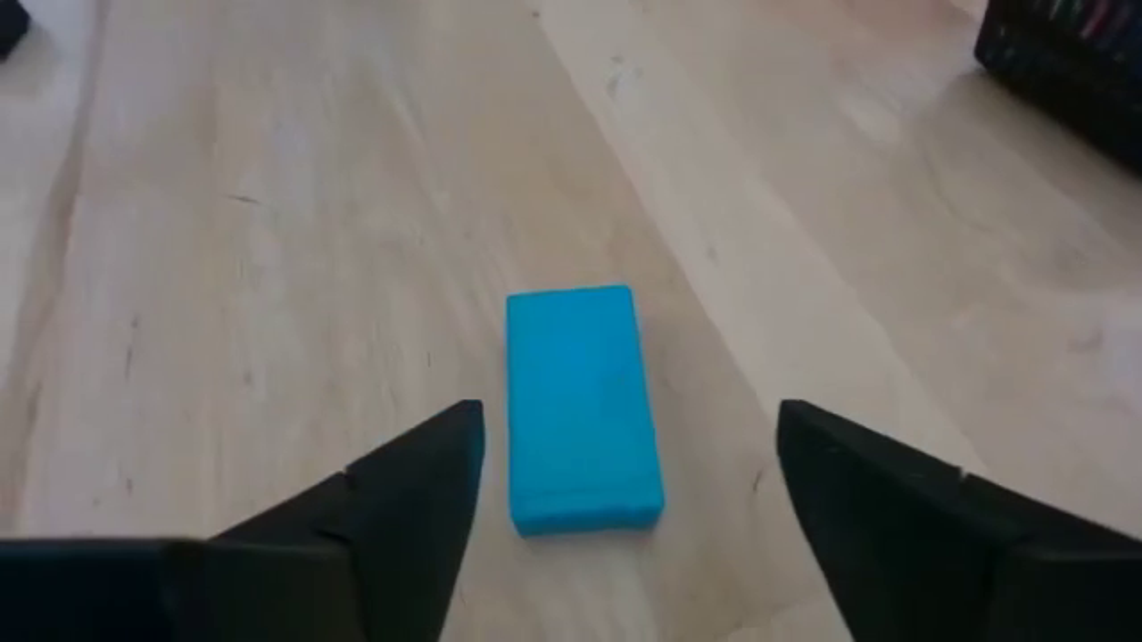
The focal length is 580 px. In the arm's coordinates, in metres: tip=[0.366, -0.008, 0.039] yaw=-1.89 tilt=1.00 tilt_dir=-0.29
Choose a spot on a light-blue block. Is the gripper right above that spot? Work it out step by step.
Light-blue block: at (584, 475)
Going straight down, the gripper lands at: (626, 475)
Gap right in the image ~ -0.009 m
Gap up in the image ~ 0.000 m
Image right, in the arm's axes = (cos(yaw), sin(yaw)) = (cos(-1.89), sin(-1.89)) = (-0.314, -0.949)
Image up, in the arm's axes = (-sin(yaw), cos(yaw)) = (0.949, -0.314)
Move = gap right * image right + gap up * image up = -0.009 * (-0.314, -0.949) + 0.000 * (0.949, -0.314) = (0.003, 0.009) m
Goal = tip + move = (0.366, -0.008) + (0.003, 0.009) = (0.369, 0.001) m
Distance to move = sqrt(0.003**2 + 0.009**2) = 0.009 m
Lined up (within 0.02 m)? 0.009 < 0.02, so yes
